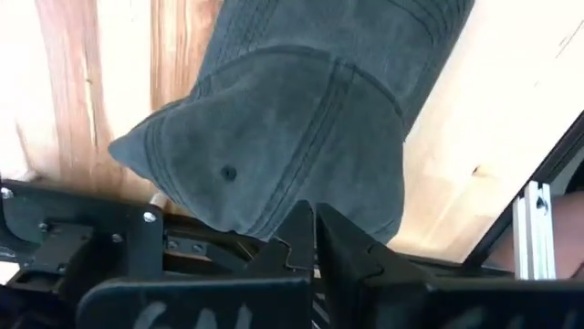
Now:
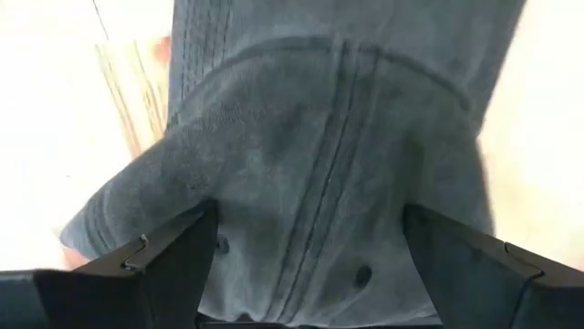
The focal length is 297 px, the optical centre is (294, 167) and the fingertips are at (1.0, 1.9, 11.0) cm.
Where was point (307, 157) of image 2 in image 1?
[305, 119]
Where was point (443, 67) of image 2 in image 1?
[390, 86]
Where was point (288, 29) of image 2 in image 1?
[305, 42]
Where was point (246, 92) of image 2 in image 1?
[274, 73]
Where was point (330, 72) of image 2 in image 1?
[326, 74]
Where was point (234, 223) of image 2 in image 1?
[247, 155]
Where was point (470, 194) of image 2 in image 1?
[395, 168]
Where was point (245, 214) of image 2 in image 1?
[257, 150]
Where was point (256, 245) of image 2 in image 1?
[261, 172]
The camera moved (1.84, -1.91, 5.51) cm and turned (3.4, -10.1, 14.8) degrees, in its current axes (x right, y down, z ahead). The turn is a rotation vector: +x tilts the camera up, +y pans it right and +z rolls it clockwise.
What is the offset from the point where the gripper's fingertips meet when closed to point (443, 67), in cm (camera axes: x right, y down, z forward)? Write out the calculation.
In image 1: (390, 86)
Lens distortion: small, but the point shifts too little to triangulate reliably
Depth by eye: about 11.8 cm
Right of the camera = (x - centre x) * depth / focal length = (443 - 294) * 11.8 / 297 = 5.9 cm
Down from the camera = (y - centre y) * depth / focal length = (67 - 167) * 11.8 / 297 = -4.0 cm
Offset = (right, down, depth) - fingertips = (5.9, -4.0, 11.8) - (1.0, 1.9, 11.0) = (4.9, -5.9, 0.8) cm
Between the fingers? no
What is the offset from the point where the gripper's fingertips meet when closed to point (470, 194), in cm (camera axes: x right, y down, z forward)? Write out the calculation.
In image 1: (395, 168)
Lens distortion: small
With the camera's turn undone = (395, 168) rotated by (-3.4, 10.1, -14.8) degrees = (456, 151)
Parallax in y = 151 - 194 = -43 px
Pixels from centre = 151 - 167 = -16 px
Depth = (focal length * move down - pixels from centre * move ahead) / parallax = (297 * (-1.91) - (-16) * 5.51) / (-43) = (-567.27 - (-88.16)) / (-43) = -479.11 / (-43) = 11.1 cm
Right of the camera = (x - centre x) * depth / focal length = (470 - 294) * 11.1 / 297 = 6.6 cm
Down from the camera = (y - centre y) * depth / focal length = (194 - 167) * 11.1 / 297 = 1.0 cm
Offset = (right, down, depth) - fingertips = (6.6, 1.0, 11.1) - (1.0, 1.9, 11.0) = (5.6, -0.9, 0.1) cm
Between the fingers? no
